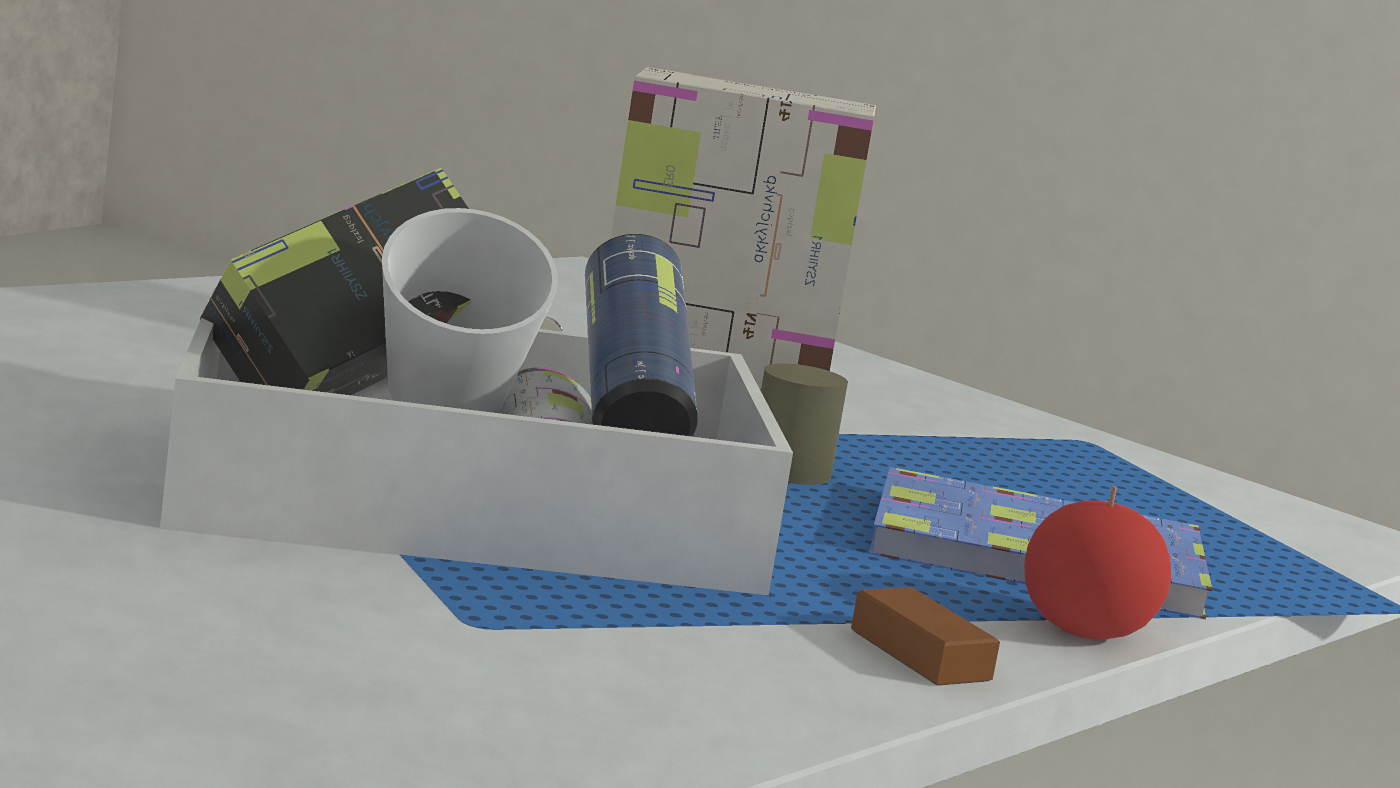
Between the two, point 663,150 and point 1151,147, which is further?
point 1151,147

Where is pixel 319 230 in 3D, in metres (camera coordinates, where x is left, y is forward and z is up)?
(0.196, 1.191, 0.084)

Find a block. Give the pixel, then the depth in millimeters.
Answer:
[925, 636], 1074 millimeters

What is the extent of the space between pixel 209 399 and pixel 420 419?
100 millimetres

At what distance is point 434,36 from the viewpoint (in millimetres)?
5096

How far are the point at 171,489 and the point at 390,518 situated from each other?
10.5cm

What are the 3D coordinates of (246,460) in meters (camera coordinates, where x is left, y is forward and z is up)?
(0.218, 1.108, -0.032)

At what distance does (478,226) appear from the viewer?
1.18 meters

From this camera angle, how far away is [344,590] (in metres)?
1.07

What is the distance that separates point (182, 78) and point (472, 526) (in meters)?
4.51

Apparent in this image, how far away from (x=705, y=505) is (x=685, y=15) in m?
3.77

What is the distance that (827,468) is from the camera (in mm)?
1369

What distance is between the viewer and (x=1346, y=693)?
3.66 metres

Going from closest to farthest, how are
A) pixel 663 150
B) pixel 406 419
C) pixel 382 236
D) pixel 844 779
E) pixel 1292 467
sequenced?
pixel 844 779, pixel 406 419, pixel 382 236, pixel 663 150, pixel 1292 467

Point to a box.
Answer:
[748,208]

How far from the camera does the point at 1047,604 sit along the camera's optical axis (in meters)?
1.15

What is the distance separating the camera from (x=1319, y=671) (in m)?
3.74

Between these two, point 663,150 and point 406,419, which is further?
point 663,150

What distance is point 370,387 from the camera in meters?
1.30
